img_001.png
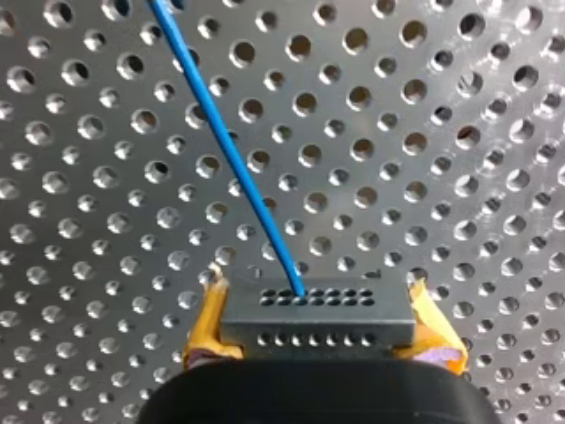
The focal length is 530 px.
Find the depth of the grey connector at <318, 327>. The depth is 11.1 cm.
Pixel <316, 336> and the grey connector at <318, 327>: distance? ~0.4 cm
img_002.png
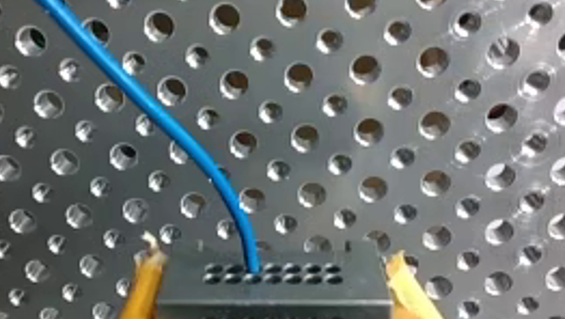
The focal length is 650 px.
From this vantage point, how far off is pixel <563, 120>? It's about 20.7 cm away.
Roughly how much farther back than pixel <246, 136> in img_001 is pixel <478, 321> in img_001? Pixel <478, 321> in img_001 is 3.4 cm farther back.
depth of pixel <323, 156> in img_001 The depth is 20.6 cm.
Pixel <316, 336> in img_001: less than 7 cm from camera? nope
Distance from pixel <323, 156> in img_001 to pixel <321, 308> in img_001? About 10.1 cm apart.
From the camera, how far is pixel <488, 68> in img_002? 19.9 cm, roughly.
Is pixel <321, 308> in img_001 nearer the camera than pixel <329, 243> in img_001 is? yep
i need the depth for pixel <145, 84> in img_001 Maybe 19.7 cm.
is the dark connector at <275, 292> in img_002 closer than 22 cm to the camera yep
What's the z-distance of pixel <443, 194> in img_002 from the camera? It's 21.5 cm away.
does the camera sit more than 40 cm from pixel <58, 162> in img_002 nope
